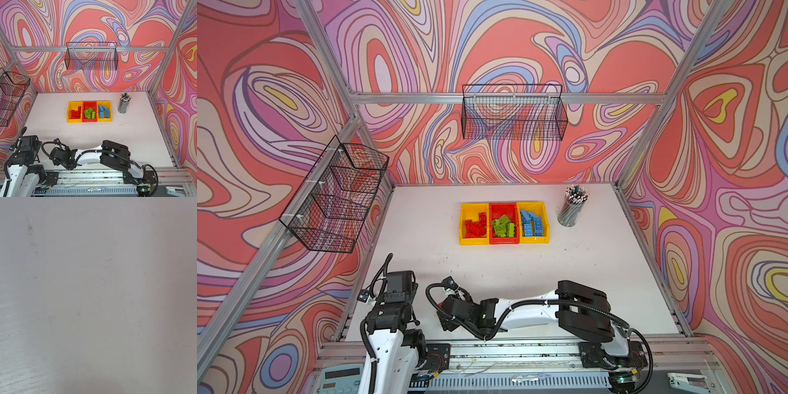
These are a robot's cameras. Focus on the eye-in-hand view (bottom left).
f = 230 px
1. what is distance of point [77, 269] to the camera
173 mm.
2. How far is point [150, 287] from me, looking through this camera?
173 mm.
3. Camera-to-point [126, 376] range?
160 mm.
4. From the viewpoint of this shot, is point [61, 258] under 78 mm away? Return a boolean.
False
